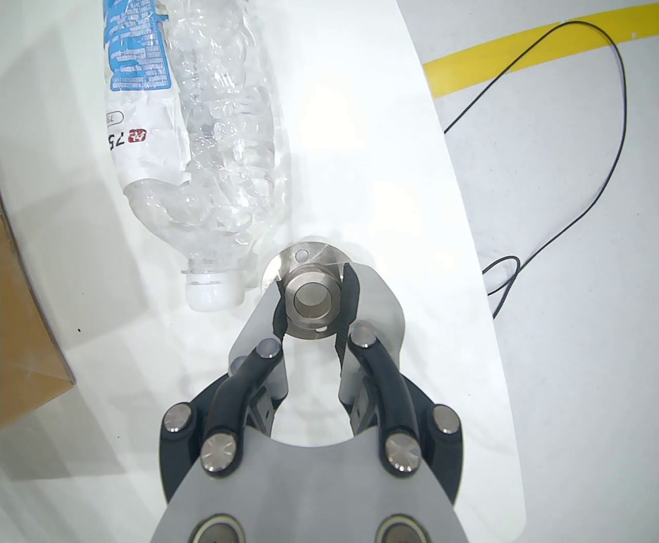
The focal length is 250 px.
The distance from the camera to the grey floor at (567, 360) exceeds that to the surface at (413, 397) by 655 mm.
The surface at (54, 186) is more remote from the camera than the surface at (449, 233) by 30 mm.
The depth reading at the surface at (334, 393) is 173 mm.
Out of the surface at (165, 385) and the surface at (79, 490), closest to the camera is the surface at (165, 385).
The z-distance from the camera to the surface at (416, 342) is 156 mm.
